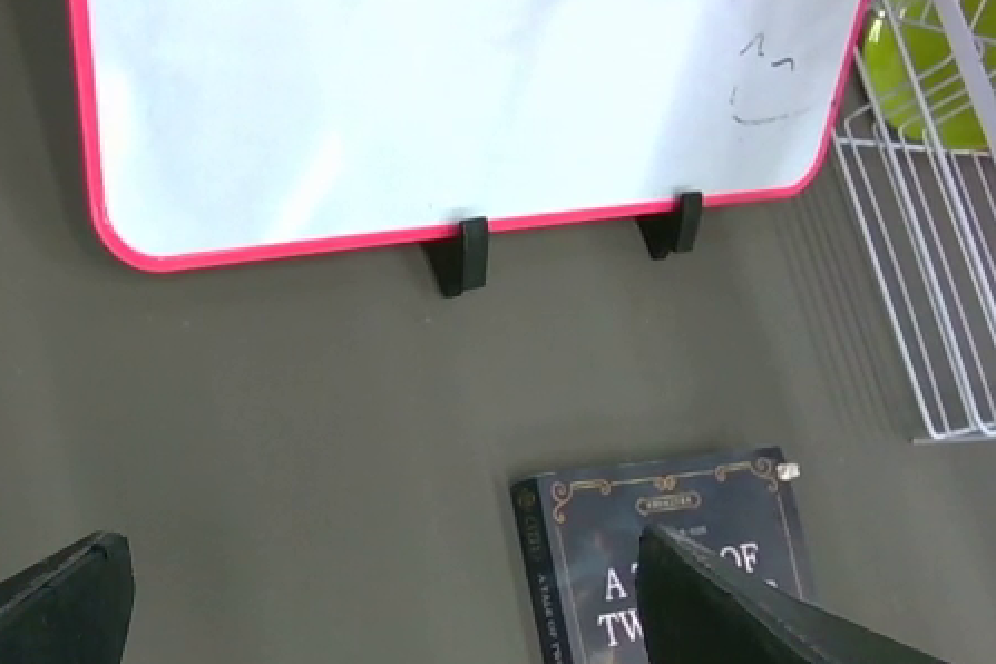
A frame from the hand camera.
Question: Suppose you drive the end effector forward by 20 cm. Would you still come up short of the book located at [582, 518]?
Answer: No

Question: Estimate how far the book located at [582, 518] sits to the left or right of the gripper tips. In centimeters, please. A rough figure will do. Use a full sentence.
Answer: The left/right displacement of the book located at [582, 518] relative to the tool tip is 9 cm right.

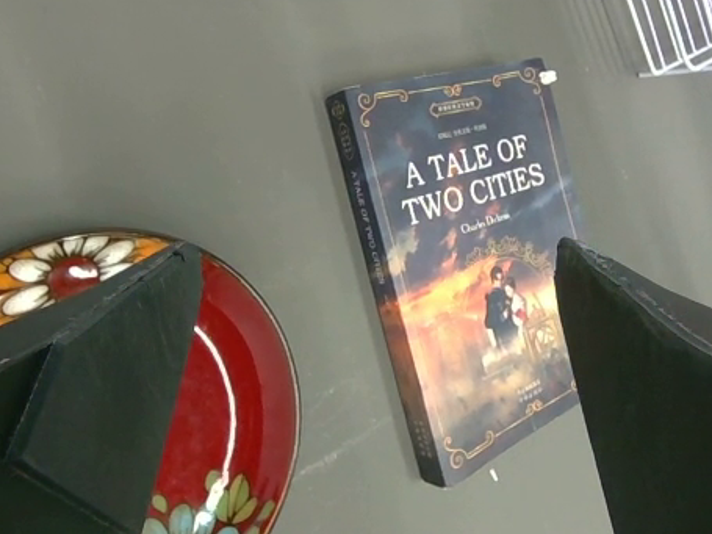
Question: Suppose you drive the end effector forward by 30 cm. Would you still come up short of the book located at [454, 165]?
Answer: No

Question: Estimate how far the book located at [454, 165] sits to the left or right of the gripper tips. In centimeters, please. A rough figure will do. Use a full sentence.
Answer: The left/right displacement of the book located at [454, 165] relative to the tool tip is 4 cm right.

